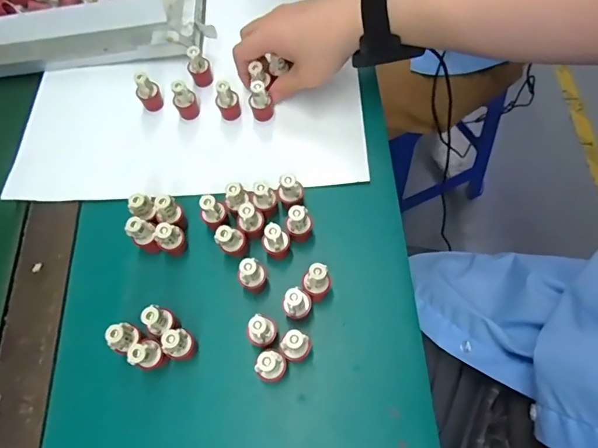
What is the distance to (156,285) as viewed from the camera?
397 mm

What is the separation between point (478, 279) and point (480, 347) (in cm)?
8.2

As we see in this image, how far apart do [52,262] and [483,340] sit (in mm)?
413

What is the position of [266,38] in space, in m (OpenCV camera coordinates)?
(-0.031, -0.173, 0.415)

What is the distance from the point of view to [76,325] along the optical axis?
0.366 meters

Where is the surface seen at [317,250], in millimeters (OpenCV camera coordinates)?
(17, 24, 400)

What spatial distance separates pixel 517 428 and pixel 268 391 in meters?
0.220

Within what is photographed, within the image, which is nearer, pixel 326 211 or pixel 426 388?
pixel 426 388

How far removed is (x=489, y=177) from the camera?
116.9 centimetres

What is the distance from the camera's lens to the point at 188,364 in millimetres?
366

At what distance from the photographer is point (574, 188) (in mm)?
1152

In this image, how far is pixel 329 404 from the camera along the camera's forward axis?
345 millimetres

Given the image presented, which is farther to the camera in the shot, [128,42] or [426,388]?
[128,42]

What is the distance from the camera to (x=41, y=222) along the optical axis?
1.391 ft

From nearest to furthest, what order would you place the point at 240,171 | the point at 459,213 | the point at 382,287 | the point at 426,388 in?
the point at 426,388 → the point at 382,287 → the point at 240,171 → the point at 459,213

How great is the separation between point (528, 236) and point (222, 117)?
1.030 m

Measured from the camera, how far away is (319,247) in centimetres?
40.1

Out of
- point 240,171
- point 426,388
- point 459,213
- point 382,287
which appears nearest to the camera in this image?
point 426,388

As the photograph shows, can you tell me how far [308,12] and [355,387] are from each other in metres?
0.323

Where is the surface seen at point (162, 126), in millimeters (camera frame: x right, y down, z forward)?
(-143, -102, 465)

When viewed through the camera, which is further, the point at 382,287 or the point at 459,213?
the point at 459,213

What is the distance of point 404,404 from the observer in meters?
0.341
